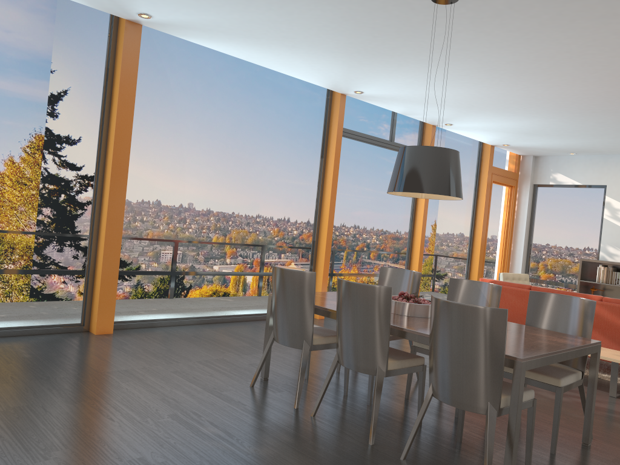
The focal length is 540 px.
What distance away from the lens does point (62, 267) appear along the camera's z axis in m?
5.27

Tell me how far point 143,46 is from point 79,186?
1637 millimetres

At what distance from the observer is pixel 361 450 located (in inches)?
125

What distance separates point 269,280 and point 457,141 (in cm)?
483

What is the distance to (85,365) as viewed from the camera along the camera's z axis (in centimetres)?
431

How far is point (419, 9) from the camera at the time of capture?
4.41 m

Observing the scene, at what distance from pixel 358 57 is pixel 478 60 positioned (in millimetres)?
1238

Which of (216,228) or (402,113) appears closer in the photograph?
(216,228)

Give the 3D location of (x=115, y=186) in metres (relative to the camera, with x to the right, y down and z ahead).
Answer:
(-1.94, -0.42, 5.37)

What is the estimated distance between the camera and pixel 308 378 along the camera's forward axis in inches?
178

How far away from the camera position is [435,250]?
9615mm

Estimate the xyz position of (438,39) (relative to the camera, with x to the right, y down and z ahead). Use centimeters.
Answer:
(120, -177, 502)

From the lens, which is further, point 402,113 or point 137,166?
point 402,113

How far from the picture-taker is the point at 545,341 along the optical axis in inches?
134

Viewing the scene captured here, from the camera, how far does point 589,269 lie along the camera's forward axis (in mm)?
9928

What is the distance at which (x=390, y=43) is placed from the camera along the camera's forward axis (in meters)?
5.28

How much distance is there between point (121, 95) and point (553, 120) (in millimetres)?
5957

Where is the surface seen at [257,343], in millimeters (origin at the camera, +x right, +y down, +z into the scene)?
(-557, 1218, 5648)

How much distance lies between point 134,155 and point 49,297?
1657 millimetres

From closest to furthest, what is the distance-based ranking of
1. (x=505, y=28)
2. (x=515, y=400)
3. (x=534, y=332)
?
(x=515, y=400), (x=534, y=332), (x=505, y=28)

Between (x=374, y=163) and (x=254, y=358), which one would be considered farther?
(x=374, y=163)

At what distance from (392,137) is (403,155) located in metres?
4.71

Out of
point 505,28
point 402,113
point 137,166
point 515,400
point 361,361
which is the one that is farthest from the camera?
point 402,113
